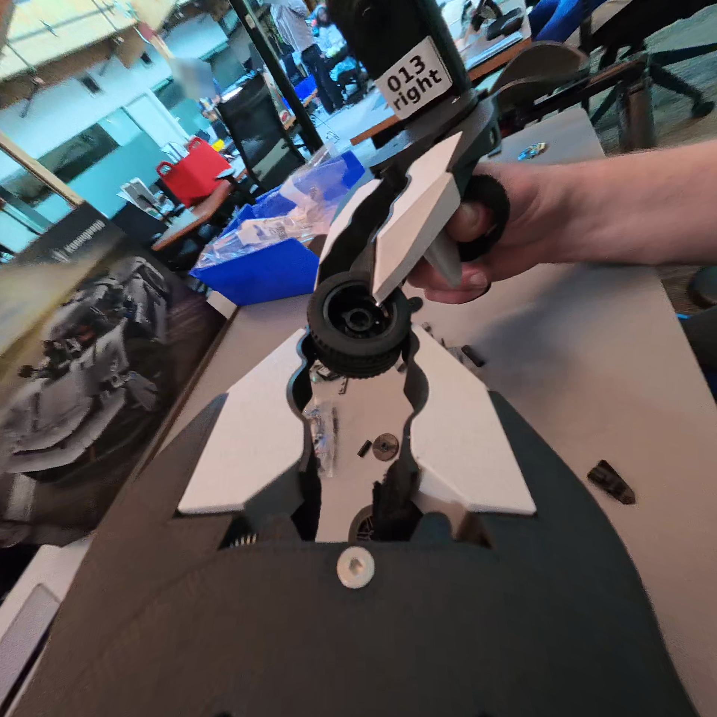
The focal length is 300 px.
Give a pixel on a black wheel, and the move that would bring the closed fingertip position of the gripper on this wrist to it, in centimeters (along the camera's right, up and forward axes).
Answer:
(351,359), offset (-0.3, -1.6, -3.5)

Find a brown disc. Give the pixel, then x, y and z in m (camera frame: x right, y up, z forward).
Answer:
(385, 446), at (0.023, -0.076, 0.260)

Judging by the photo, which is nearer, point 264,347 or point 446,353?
point 446,353

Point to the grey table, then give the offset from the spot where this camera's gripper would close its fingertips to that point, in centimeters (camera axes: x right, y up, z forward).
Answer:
(562, 368), offset (15.3, -2.3, 7.3)

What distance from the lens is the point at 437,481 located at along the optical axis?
0.067 m

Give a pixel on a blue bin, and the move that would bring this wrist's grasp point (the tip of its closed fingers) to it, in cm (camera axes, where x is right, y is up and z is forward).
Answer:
[264, 267], offset (-14.2, 12.1, 30.2)

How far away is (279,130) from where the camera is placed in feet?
6.933

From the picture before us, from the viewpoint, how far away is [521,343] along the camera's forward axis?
0.253 metres

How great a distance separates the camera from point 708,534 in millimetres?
147

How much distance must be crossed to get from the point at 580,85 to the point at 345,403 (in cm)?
45.7

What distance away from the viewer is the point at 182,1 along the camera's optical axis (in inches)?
196.82

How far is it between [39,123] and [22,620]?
7.355m

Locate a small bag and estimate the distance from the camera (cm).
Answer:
(322, 434), 29.2 cm

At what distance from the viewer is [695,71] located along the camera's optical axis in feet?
4.714

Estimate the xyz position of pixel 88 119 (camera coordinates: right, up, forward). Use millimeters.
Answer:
(-4489, 3968, 4998)

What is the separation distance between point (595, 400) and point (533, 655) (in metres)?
0.212

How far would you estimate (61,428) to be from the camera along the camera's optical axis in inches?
15.31

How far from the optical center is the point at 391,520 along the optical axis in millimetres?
204

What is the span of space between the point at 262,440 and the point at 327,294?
2.59 inches

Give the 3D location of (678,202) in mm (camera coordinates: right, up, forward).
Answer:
(215, 105, 202)

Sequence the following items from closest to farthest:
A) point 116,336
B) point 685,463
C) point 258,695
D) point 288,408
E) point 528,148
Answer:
point 258,695 < point 288,408 < point 685,463 < point 528,148 < point 116,336

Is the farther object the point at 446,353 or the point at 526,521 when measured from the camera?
the point at 446,353
